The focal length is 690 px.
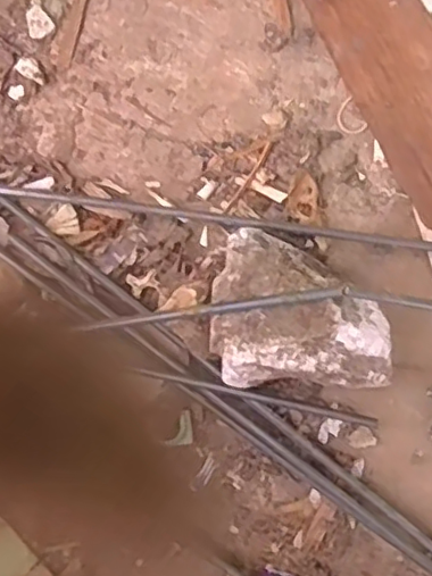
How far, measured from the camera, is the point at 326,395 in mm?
537

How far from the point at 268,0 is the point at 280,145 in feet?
0.46

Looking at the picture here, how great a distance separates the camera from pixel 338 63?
1.960ft

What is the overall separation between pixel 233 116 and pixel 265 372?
0.792ft

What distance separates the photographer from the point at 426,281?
1.803ft

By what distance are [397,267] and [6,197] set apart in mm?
322

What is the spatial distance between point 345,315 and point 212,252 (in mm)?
140

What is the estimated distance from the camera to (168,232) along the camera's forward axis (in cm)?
56.9

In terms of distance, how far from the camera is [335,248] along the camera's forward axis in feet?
1.84

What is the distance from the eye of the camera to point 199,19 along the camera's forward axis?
2.037 feet

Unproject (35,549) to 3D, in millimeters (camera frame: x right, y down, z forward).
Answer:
(-133, 195, 523)

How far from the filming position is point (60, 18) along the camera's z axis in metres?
0.63

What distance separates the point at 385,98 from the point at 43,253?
1.030ft

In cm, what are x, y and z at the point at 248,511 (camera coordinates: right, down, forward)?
(2.6, 17.1, 52.1)

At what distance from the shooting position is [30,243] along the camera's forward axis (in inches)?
22.13

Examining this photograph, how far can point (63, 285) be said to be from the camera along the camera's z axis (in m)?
0.56

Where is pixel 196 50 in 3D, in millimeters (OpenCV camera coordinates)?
(-16, -209, 614)

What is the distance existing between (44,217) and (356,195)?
0.26 metres
